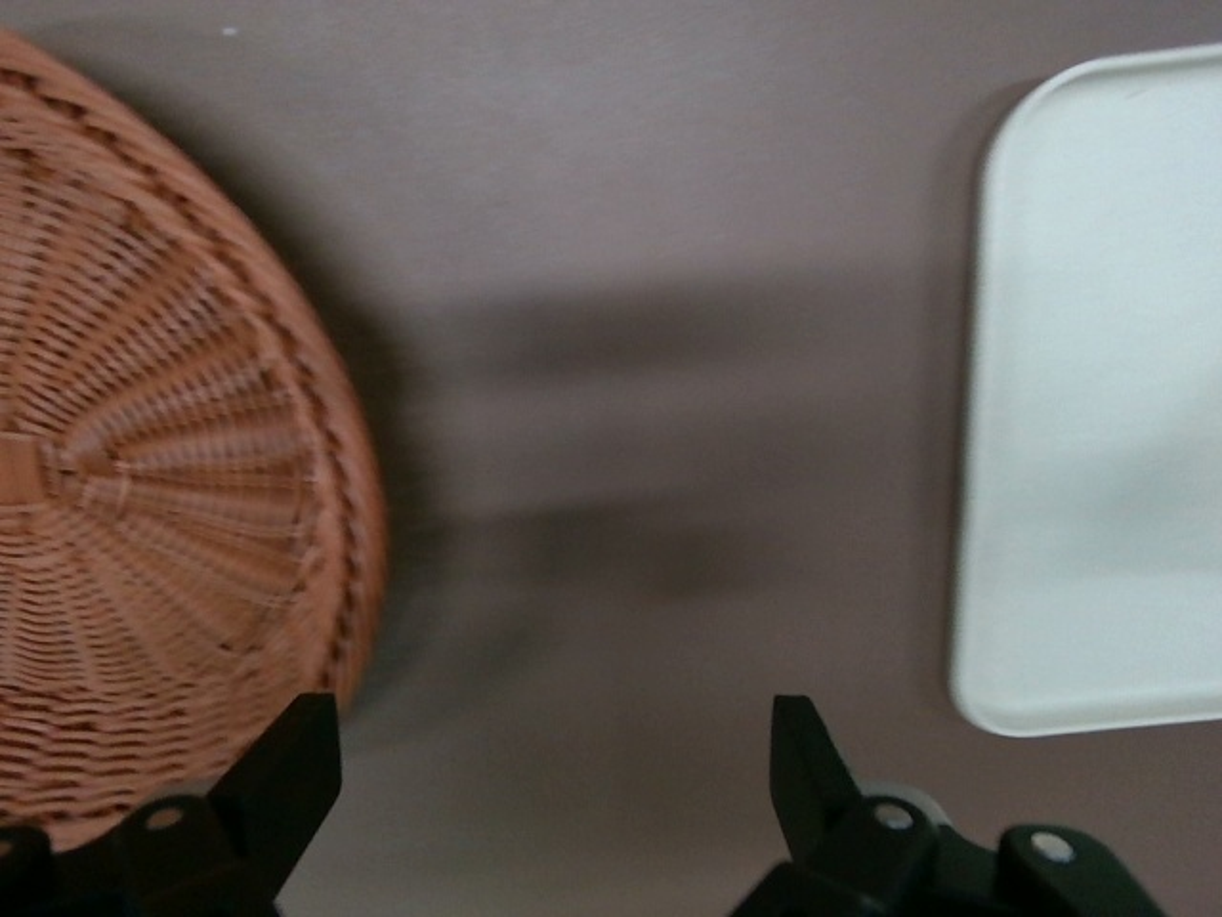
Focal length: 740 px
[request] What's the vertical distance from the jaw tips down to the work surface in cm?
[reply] 14 cm
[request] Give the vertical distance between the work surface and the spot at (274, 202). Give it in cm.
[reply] 0 cm
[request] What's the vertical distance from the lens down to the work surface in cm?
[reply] 27 cm
